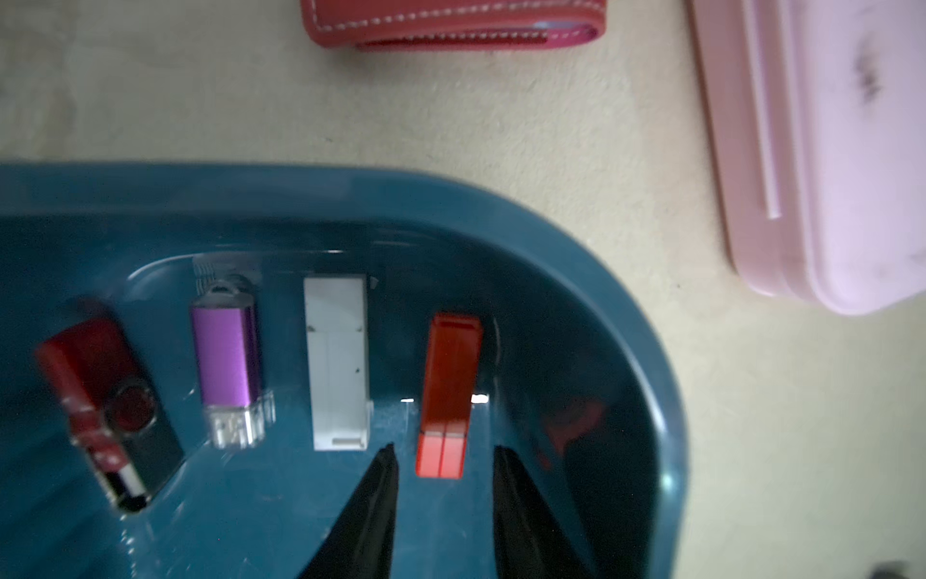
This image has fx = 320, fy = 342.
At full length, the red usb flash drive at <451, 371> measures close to five centimetres.
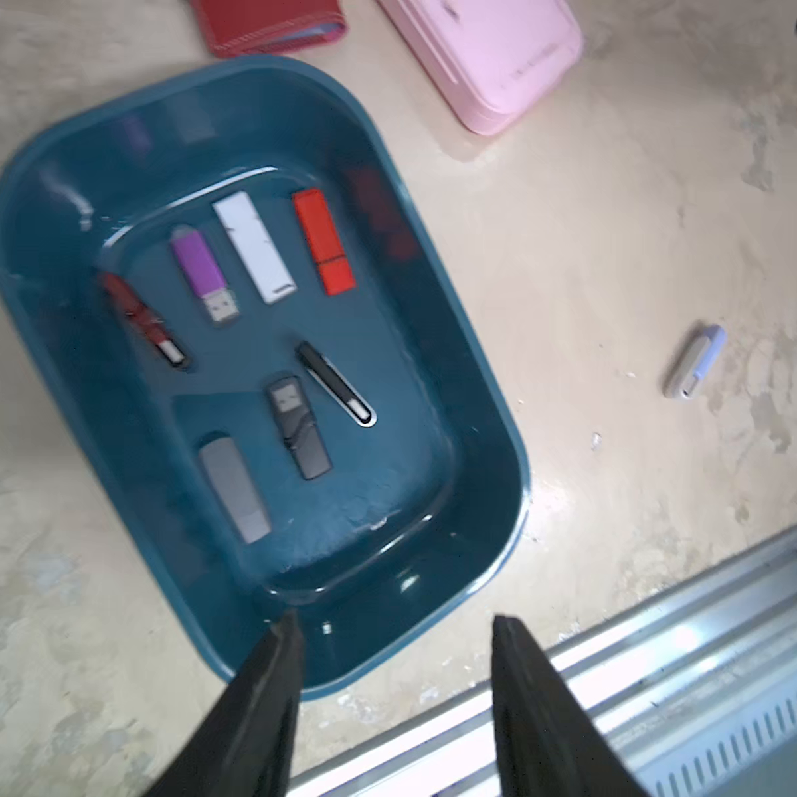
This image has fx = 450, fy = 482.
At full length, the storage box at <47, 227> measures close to twenty-five centimetres.
